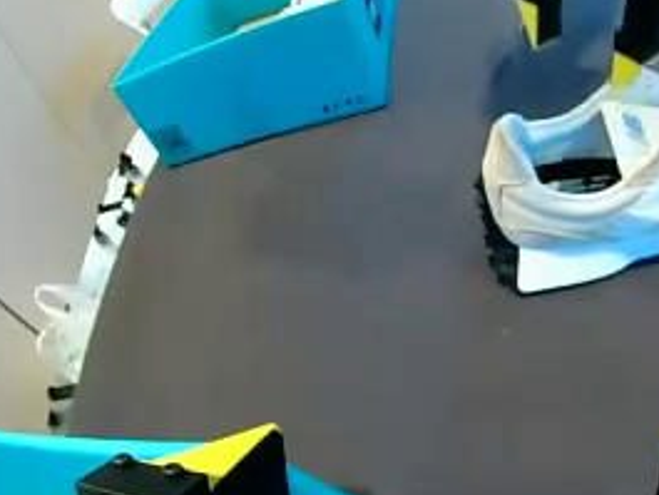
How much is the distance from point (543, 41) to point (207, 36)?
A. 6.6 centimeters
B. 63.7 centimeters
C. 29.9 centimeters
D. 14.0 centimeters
B. 63.7 centimeters
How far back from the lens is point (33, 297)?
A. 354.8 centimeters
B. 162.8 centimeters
B. 162.8 centimeters
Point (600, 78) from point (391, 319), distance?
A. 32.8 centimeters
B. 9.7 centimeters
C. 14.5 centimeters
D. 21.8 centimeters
A. 32.8 centimeters
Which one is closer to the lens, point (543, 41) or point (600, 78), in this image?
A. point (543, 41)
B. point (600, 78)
A. point (543, 41)
